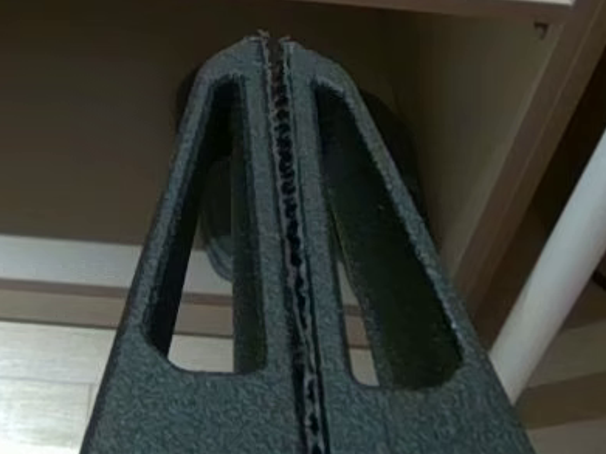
Between the surface at x=20, y=275 and the surface at x=395, y=42, the one that lies farther from the camera is the surface at x=395, y=42.
Measured from the camera, the surface at x=27, y=96 is 105.1 centimeters away.
The photo places the surface at x=439, y=95 at a depth of 98.0 centimeters.
